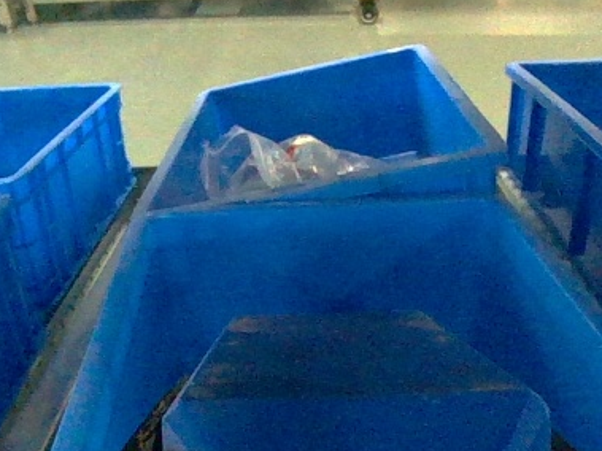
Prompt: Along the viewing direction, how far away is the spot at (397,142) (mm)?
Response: Close to 1011 mm.

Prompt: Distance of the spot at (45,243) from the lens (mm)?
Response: It's about 723 mm away.

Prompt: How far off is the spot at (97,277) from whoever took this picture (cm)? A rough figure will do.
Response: The camera is 78 cm from the spot at (97,277).

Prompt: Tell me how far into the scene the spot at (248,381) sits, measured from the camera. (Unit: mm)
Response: 81 mm.

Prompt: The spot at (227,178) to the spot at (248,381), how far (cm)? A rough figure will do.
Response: Around 75 cm, point to point.

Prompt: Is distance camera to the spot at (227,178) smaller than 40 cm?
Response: No.

